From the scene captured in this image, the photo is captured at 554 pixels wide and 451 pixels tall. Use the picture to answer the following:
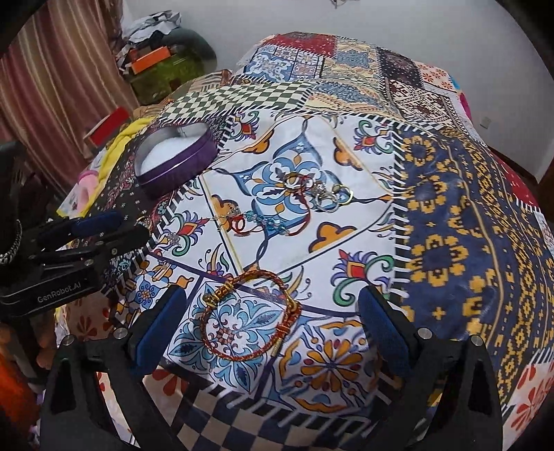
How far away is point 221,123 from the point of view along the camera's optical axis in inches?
9.91

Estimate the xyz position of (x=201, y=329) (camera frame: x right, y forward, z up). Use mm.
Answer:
(-44, 123, -65)

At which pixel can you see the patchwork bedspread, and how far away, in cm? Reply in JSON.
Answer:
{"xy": [450, 215], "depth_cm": 11.4}

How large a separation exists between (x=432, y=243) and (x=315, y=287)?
0.276ft

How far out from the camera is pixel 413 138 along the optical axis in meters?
0.177

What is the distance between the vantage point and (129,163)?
0.872 feet

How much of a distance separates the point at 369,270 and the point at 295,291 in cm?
5.1

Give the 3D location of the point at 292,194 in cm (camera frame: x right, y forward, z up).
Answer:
(1.9, 18.5, 3.0)

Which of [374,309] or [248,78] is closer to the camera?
[374,309]

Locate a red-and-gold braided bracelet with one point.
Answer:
[249, 312]

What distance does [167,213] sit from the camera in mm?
186

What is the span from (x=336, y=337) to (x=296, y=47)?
736 millimetres

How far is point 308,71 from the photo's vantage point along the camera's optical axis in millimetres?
474

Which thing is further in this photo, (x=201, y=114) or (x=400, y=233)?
(x=201, y=114)

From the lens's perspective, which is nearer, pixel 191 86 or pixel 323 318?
pixel 323 318

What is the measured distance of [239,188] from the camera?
0.630ft

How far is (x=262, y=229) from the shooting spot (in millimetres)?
165

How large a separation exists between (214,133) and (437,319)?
11.51 inches

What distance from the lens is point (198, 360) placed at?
4.35 inches
